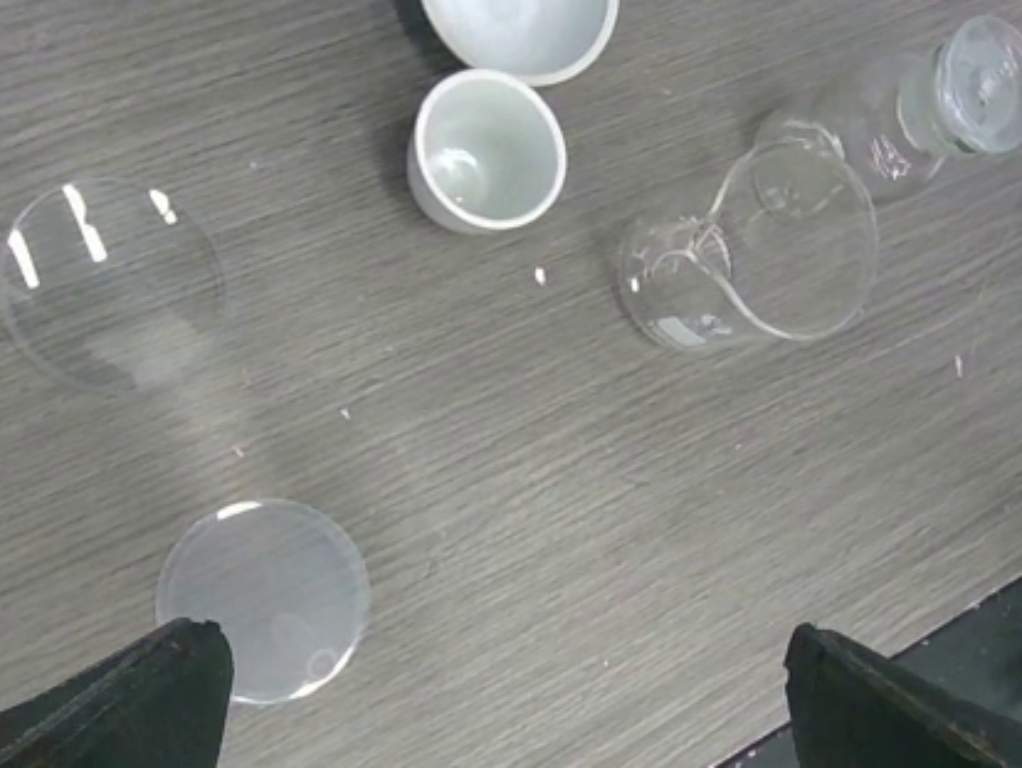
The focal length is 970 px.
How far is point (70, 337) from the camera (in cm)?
27.2
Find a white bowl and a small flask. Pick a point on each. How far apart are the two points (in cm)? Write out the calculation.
White bowl: at (522, 3), depth ≈ 30.2 cm
Small flask: at (917, 109), depth ≈ 28.3 cm
Difference in the image plane ≈ 12.3 cm
Depth difference = 30.2 - 28.3 = 1.9 cm
Distance = √(difference in the image plane² + depth difference²) = √(12.3² + 1.9²) = 12.4 cm
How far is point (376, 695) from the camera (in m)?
0.314
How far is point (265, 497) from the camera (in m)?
0.296
